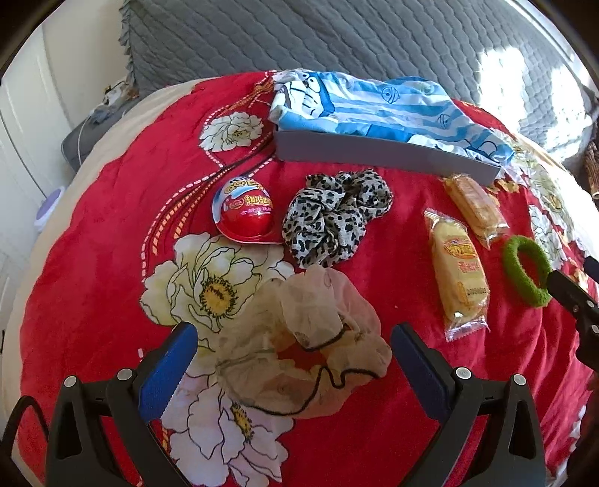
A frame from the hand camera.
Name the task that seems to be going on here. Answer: Picking up small items, perhaps scrunchies
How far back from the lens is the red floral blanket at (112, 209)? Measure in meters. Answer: 0.217 metres
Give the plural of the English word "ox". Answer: Oxen
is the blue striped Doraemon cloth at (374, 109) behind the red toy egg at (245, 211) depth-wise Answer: yep
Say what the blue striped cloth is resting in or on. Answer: The blue striped cloth is in a grey box.
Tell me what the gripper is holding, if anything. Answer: Nothing; its jaws are open and empty.
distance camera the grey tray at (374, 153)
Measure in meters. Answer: 0.218 metres
